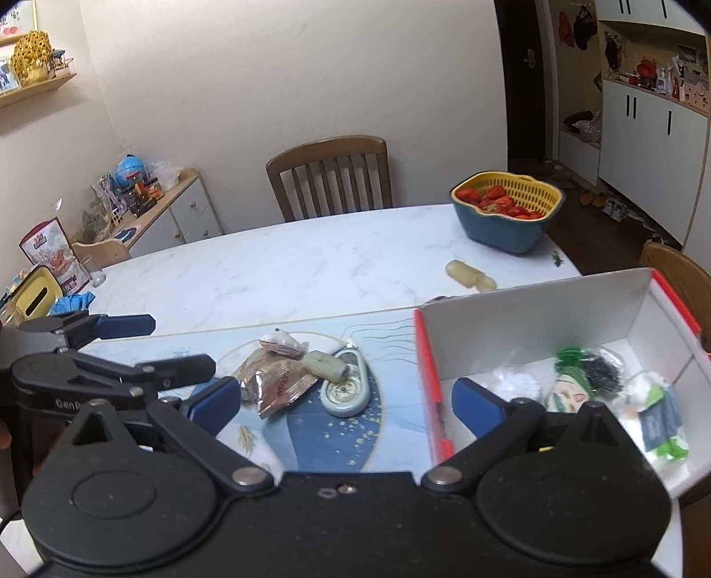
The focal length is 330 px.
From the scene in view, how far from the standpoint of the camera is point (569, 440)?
0.061m

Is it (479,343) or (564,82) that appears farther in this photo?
(564,82)

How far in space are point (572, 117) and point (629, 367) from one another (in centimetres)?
296.9

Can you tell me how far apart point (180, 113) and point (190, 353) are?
1151 mm

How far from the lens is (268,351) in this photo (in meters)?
0.388

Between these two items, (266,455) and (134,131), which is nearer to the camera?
(266,455)

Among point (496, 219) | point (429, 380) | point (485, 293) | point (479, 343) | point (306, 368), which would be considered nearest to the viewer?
point (429, 380)

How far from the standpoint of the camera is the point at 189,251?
704 millimetres

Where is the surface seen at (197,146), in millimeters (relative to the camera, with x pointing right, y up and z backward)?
(-636, 656, -1171)

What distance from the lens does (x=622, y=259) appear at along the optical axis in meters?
1.479

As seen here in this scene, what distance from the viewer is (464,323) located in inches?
11.27

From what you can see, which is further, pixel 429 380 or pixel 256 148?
pixel 256 148

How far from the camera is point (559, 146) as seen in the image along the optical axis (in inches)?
92.70

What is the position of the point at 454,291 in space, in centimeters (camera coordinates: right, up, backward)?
(14.5, 1.7, -44.1)

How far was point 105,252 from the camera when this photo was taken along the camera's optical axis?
0.769 m

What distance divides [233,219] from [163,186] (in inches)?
14.46

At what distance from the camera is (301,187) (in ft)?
4.107

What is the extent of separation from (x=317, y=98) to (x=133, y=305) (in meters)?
0.971

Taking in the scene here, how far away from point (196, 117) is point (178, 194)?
1.134 feet

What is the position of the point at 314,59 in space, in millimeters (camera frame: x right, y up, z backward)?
(-128, 894, -969)

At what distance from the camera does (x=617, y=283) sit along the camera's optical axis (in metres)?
0.257

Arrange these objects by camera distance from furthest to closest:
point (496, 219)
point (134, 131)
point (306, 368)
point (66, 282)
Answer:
1. point (134, 131)
2. point (66, 282)
3. point (496, 219)
4. point (306, 368)

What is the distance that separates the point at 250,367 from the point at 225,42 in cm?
123.5
